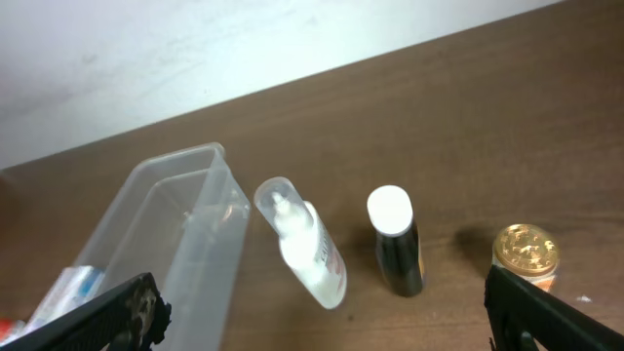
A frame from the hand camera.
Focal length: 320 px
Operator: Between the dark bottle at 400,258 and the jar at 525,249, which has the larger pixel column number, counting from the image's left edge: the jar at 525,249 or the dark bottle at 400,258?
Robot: The jar.
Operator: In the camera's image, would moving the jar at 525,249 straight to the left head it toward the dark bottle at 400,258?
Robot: Yes.
